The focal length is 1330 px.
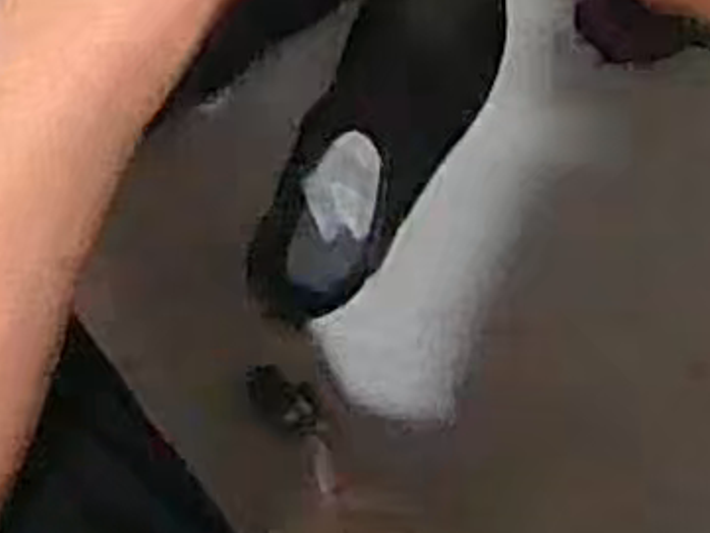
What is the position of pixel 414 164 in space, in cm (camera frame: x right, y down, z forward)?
(3.7, -6.6, 87.3)

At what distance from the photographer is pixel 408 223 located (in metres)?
0.882

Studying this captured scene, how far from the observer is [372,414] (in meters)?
0.883

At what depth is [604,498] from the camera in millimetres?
920

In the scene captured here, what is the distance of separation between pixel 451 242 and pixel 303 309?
0.358 feet

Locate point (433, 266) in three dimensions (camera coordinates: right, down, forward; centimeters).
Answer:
(4.9, -0.1, 88.9)

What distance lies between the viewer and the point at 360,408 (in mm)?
882

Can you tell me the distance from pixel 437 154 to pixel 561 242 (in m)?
0.104

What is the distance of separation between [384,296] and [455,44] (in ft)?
0.551

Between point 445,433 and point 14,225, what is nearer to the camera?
point 14,225

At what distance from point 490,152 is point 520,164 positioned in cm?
2.2

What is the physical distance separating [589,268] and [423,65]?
0.178 metres

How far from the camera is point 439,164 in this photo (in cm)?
88.0

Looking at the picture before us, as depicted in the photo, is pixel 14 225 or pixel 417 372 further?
pixel 417 372

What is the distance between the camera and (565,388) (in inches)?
36.12

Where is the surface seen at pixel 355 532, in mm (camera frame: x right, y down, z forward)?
(-2, 155, 800)

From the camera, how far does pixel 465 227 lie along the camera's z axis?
891 mm

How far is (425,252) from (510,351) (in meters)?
0.088

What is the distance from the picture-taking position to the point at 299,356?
87.0cm

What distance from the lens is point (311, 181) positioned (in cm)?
82.5

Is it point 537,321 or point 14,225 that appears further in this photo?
point 537,321
